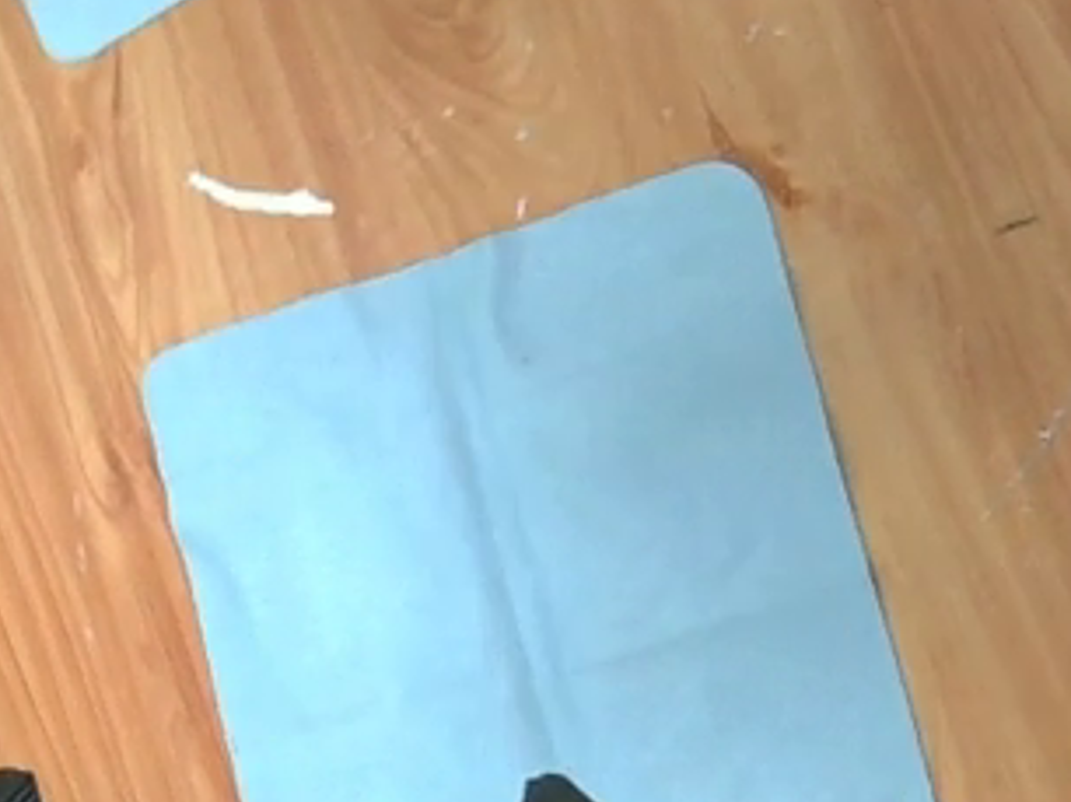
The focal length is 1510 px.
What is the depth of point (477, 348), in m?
0.299
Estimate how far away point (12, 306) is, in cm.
33.8
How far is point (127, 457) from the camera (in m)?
0.329
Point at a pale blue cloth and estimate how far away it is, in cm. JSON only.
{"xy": [516, 534], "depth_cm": 29.8}
